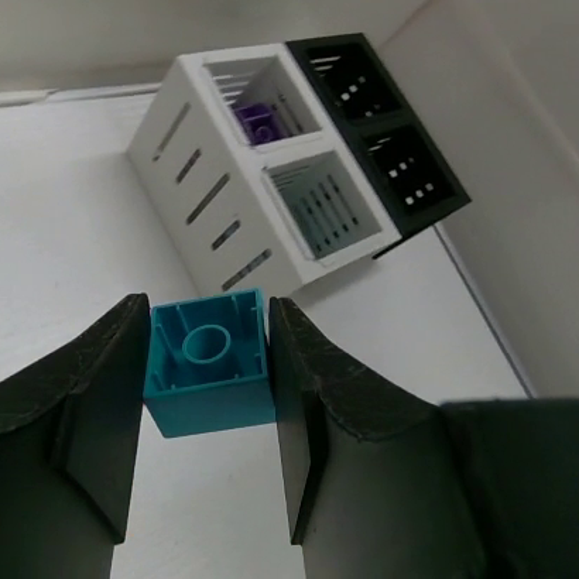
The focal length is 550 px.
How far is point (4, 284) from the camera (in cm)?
40.3
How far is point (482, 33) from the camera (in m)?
0.625
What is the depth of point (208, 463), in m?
0.416
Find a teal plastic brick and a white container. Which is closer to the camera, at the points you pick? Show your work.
Teal plastic brick: at (206, 370), depth ≈ 14.2 cm
White container: at (273, 215), depth ≈ 37.4 cm
Depths: 14.2 < 37.4
Closer: teal plastic brick
